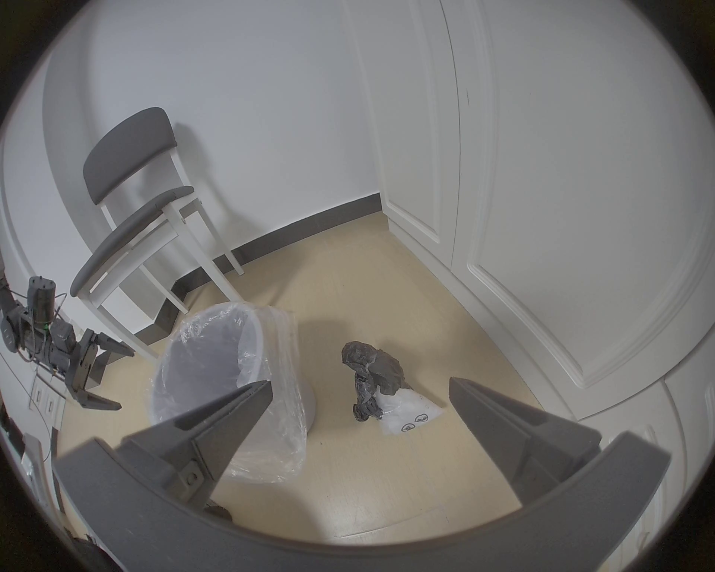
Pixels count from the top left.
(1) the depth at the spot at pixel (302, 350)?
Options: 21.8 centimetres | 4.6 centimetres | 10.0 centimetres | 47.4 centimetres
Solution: 47.4 centimetres
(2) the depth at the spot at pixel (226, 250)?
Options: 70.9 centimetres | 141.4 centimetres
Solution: 70.9 centimetres
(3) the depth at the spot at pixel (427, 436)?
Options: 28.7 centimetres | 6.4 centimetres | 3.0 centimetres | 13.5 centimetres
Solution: 28.7 centimetres
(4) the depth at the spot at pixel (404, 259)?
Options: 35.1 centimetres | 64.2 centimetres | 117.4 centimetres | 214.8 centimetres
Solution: 64.2 centimetres
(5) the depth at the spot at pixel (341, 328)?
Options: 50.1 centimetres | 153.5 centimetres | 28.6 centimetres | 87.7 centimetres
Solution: 50.1 centimetres
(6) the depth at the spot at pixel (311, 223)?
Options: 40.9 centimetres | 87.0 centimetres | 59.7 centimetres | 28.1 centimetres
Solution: 87.0 centimetres
